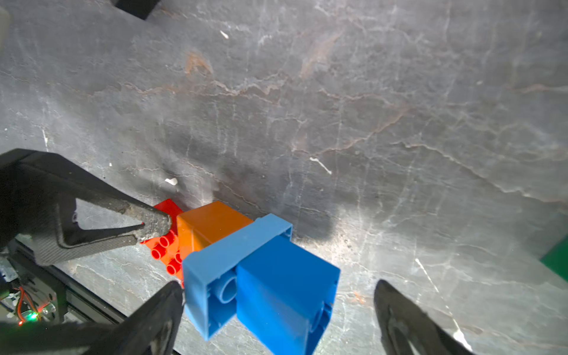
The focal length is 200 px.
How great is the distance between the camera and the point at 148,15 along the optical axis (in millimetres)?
126

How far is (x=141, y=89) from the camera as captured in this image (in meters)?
0.143

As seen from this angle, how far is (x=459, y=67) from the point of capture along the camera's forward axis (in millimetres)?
91

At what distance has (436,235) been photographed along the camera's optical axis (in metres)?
0.112

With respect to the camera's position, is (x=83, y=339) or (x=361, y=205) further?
(x=361, y=205)

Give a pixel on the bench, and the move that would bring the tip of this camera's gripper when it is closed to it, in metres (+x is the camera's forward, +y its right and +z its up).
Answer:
(368, 123), offset (0.012, 0.048, 0.077)

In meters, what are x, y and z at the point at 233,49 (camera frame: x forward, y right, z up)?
(0.117, -0.026, 0.070)

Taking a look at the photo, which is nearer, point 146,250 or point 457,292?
point 457,292

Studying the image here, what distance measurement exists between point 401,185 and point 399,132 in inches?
1.09

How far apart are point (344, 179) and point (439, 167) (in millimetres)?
48

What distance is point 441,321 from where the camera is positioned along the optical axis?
0.124 m

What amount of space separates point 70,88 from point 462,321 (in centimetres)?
32.2

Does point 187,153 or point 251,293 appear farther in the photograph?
point 187,153

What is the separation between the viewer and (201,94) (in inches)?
5.14

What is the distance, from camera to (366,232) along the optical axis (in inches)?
4.86

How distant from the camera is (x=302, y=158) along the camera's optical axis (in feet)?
0.402

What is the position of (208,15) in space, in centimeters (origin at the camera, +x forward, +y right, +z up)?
(11.6, -4.1, 8.8)

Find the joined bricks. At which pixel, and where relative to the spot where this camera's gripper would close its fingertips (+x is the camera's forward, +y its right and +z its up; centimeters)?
(233,246), offset (0.8, -2.4, 1.7)

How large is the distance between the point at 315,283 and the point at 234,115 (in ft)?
0.330
